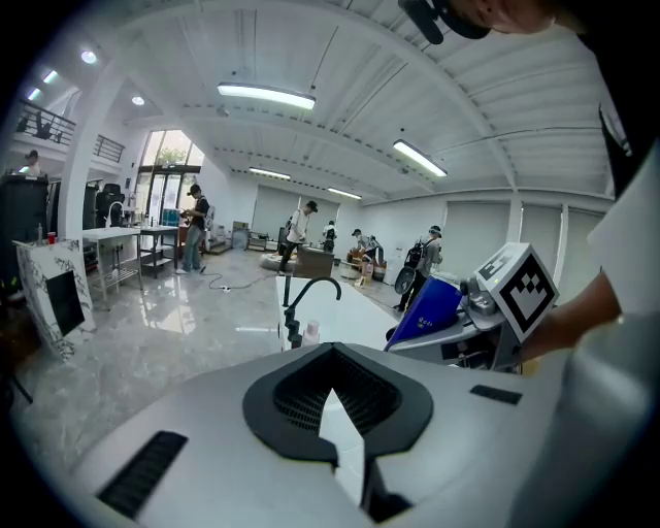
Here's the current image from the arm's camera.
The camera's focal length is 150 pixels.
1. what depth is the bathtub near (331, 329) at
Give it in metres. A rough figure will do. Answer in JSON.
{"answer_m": 0.8}
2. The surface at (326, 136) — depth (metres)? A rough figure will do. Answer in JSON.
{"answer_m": 2.2}
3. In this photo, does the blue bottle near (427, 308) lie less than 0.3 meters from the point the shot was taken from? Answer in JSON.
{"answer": true}
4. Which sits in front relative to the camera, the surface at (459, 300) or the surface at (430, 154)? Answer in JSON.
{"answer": "surface at (459, 300)"}
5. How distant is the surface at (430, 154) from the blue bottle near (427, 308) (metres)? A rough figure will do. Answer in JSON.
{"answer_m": 3.3}
